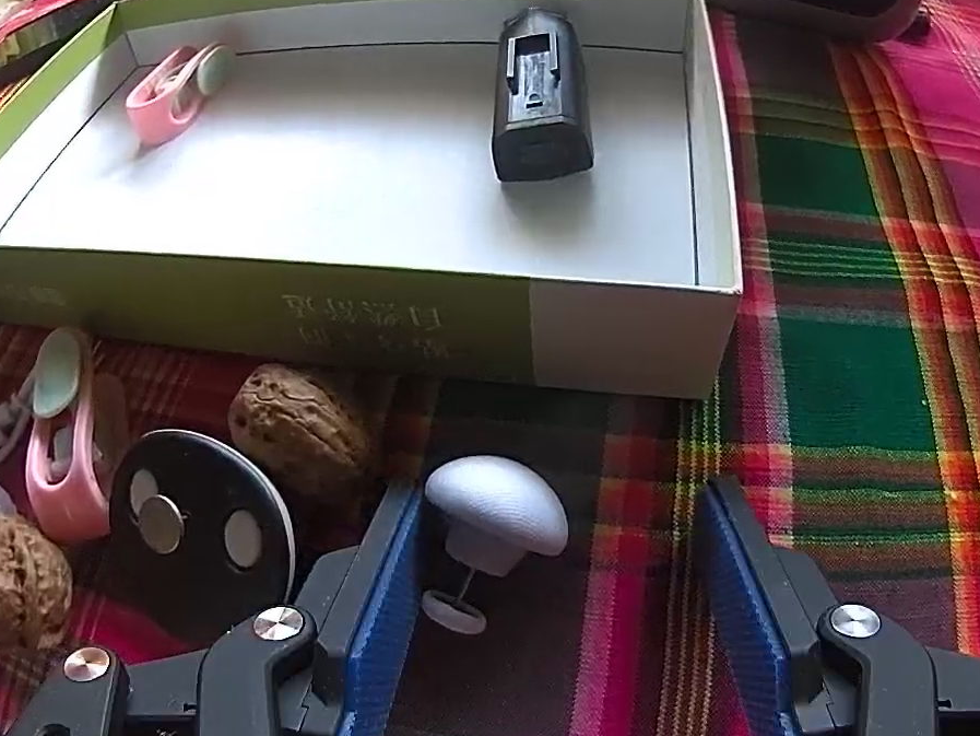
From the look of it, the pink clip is 7.8 in from the camera.
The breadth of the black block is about 1.0 in.
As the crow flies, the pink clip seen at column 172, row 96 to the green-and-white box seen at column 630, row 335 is 7.2 in.
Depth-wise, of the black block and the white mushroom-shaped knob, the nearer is the white mushroom-shaped knob.
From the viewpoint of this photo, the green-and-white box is 4.9 in away.
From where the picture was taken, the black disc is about 4.1 in away.
